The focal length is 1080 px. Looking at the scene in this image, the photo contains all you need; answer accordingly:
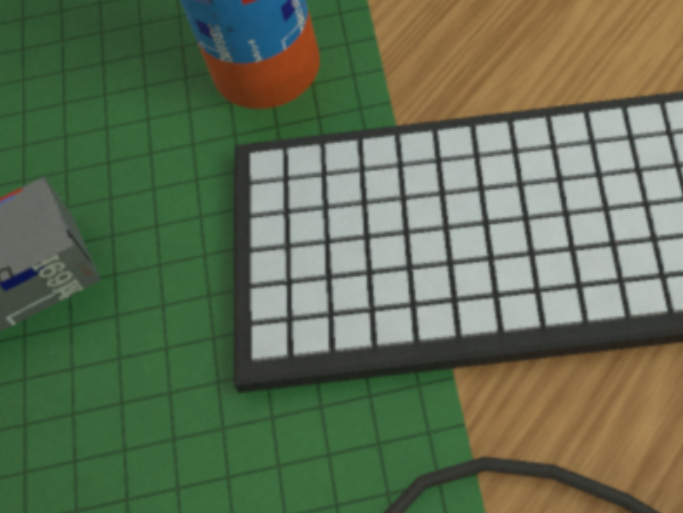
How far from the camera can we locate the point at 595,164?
0.519 metres

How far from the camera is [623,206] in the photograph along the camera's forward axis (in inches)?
19.90

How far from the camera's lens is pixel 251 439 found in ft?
1.627

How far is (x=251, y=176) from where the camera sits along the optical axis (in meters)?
0.541

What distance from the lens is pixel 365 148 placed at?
21.20 inches

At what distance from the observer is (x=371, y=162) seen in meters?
0.534

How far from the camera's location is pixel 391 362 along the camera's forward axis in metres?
0.488

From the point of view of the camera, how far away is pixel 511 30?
58.2 centimetres

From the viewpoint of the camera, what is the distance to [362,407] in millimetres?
495
